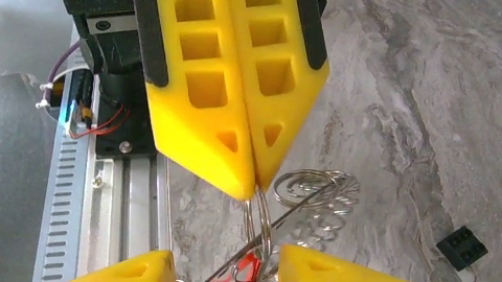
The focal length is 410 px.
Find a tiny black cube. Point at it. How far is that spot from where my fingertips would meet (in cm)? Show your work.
Where the fingertips would meet: pixel (227, 267), depth ~ 9.3 cm
Tiny black cube: pixel (462, 249), depth ~ 40.5 cm
Ahead = object depth - fingertip depth = 40.5 - 9.3 = 31.2 cm
Right of the fingertips ~ 23.9 cm
Down from the fingertips ~ 10.1 cm
Total distance = sqrt(ahead**2 + right**2 + down**2) = sqrt(31.2**2 + 23.9**2 + 10.1**2) = 40.6 cm
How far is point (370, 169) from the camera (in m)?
0.478
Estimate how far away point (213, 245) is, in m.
0.413
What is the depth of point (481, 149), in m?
0.503
